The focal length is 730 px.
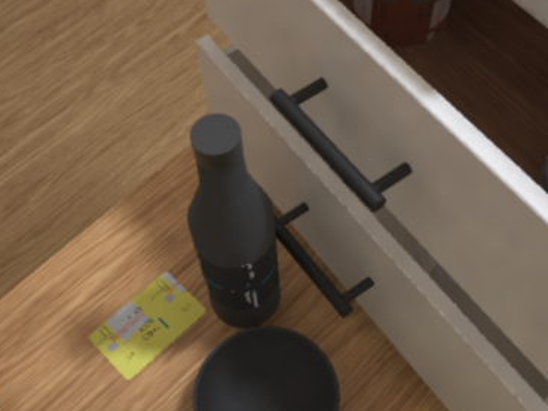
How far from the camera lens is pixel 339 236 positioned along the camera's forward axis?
0.549 metres

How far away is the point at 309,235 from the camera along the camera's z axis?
2.005ft

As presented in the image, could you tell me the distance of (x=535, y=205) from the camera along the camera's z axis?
0.342 m

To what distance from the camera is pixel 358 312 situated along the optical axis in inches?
24.01

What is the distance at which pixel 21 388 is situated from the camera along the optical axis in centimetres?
58.9

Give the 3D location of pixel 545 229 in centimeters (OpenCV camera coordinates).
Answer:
(12.8, 1.1, 34.1)

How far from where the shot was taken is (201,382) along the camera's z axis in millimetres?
553

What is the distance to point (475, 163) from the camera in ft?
1.190

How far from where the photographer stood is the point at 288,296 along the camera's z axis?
0.620m

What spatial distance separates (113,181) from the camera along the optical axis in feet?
5.605
